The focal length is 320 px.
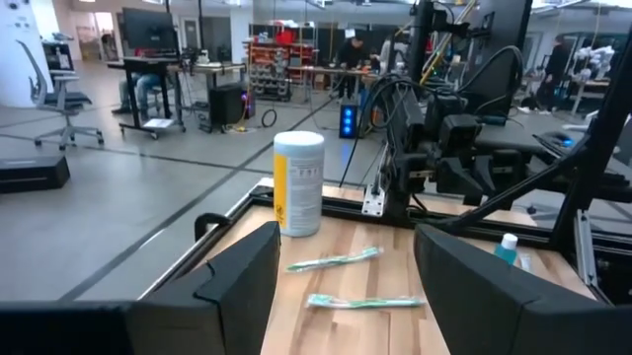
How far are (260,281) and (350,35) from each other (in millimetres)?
5386

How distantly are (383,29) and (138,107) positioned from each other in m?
3.756

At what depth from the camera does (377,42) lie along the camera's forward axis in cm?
500.8

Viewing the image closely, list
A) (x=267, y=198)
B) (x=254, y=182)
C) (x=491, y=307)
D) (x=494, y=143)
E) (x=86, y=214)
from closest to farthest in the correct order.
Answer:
(x=491, y=307)
(x=267, y=198)
(x=494, y=143)
(x=86, y=214)
(x=254, y=182)

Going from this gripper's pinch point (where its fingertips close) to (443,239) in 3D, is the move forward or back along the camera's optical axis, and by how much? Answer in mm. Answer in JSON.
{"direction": "back", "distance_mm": 18}

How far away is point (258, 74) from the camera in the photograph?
5497 millimetres

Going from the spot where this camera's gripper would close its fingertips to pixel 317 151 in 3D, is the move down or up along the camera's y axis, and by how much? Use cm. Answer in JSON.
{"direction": "up", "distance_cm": 7.8}

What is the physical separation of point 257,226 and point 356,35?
4900 millimetres

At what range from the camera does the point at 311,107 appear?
5.718 metres

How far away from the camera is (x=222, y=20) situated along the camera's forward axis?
5212mm

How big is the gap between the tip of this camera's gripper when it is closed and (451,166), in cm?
41.5

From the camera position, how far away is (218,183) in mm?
2980

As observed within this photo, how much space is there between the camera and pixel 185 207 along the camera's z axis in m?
2.543

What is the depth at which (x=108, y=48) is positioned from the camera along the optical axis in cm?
510.5

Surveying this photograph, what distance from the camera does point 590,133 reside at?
60.5 cm

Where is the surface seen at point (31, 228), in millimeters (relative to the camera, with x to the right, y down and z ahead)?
(-1980, 327, 2179)

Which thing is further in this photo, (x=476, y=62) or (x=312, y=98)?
(x=312, y=98)

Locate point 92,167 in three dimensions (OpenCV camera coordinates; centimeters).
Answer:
(-228.0, -13.8, 319.2)

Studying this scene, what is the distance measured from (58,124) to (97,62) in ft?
4.952

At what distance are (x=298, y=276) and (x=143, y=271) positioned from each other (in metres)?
1.631

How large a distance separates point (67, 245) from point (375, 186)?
214.0 cm

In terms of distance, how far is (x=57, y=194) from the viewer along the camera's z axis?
2.622m

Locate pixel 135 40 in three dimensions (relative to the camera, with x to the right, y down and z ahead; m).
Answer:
(-2.062, -1.580, 3.572)

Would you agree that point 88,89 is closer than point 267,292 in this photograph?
No

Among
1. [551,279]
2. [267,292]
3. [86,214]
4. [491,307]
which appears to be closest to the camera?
[491,307]

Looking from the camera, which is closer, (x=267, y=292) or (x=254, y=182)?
(x=267, y=292)

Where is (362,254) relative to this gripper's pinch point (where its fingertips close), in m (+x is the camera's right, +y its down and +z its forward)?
(0.080, 0.132, 0.541)
